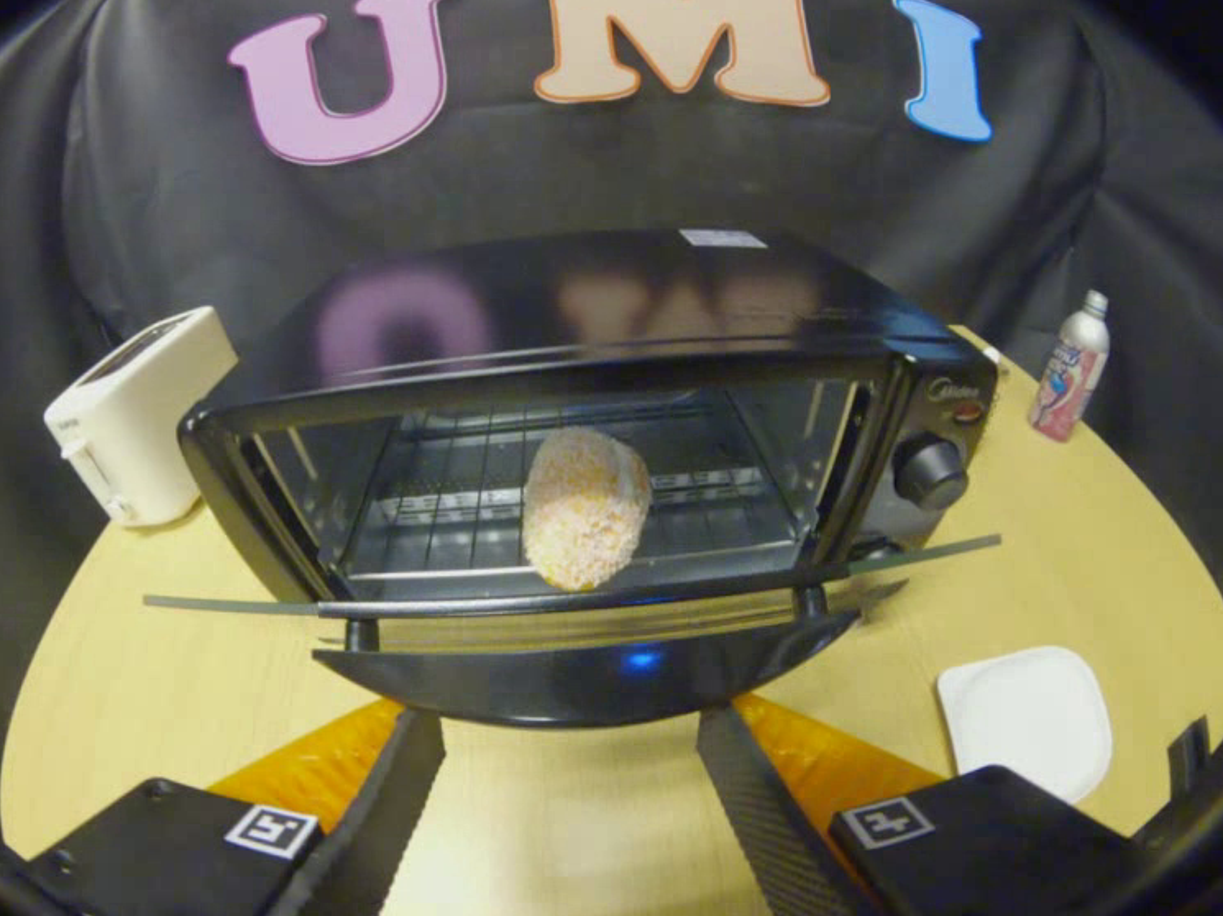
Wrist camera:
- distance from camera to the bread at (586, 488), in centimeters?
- Approximately 22.8 cm.
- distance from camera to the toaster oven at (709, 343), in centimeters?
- Approximately 17.5 cm.
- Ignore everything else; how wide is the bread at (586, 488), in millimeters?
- Close to 54 mm.
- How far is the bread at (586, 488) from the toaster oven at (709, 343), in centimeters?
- That's roughly 8.8 cm.
